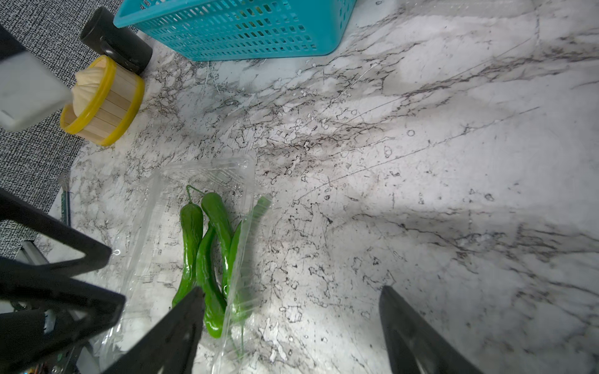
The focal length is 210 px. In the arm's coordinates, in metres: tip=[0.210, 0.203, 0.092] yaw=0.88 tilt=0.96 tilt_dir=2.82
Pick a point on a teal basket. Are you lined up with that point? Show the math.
Teal basket: pixel (219, 29)
Going straight down, the gripper lands at: (339, 291)
Error right in the picture ≈ -0.104 m
Error up in the picture ≈ 0.261 m
Picture right, in the arm's axes = (cos(yaw), sin(yaw)) = (cos(0.88), sin(0.88)) = (0.637, 0.771)
Picture up, in the arm's axes = (-sin(yaw), cos(yaw)) = (-0.771, 0.637)
Move = error right · picture right + error up · picture up = -0.104 · (0.637, 0.771) + 0.261 · (-0.771, 0.637) = (-0.267, 0.086) m
Target = tip + move = (0.210, 0.203) + (-0.267, 0.086) = (-0.057, 0.289) m
Length of the move = √((-0.267)² + 0.086²) = 0.281 m
Lined up (within 0.02 m)? 0.281 ≥ 0.02, so no
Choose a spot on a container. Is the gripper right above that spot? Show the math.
Container: pixel (150, 278)
Going straight down, the gripper lands at: (339, 291)
Error right in the picture ≈ -0.236 m
Error up in the picture ≈ 0.006 m
Picture right, in the arm's axes = (cos(yaw), sin(yaw)) = (cos(0.88), sin(0.88)) = (0.637, 0.771)
Picture up, in the arm's axes = (-sin(yaw), cos(yaw)) = (-0.771, 0.637)
Move = error right · picture right + error up · picture up = -0.236 · (0.637, 0.771) + 0.006 · (-0.771, 0.637) = (-0.155, -0.178) m
Target = tip + move = (0.210, 0.203) + (-0.155, -0.178) = (0.055, 0.025) m
Length of the move = √((-0.155)² + (-0.178)²) = 0.236 m
Lined up (within 0.02 m)? 0.236 ≥ 0.02, so no
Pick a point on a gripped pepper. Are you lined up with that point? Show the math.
Gripped pepper: pixel (190, 216)
Going straight down, the gripper lands at: (339, 291)
Error right in the picture ≈ -0.148 m
Error up in the picture ≈ 0.064 m
Picture right, in the arm's axes = (cos(yaw), sin(yaw)) = (cos(0.88), sin(0.88)) = (0.637, 0.771)
Picture up, in the arm's axes = (-sin(yaw), cos(yaw)) = (-0.771, 0.637)
Move = error right · picture right + error up · picture up = -0.148 · (0.637, 0.771) + 0.064 · (-0.771, 0.637) = (-0.144, -0.073) m
Target = tip + move = (0.210, 0.203) + (-0.144, -0.073) = (0.066, 0.130) m
Length of the move = √((-0.144)² + (-0.073)²) = 0.161 m
Lined up (within 0.02 m)? 0.161 ≥ 0.02, so no
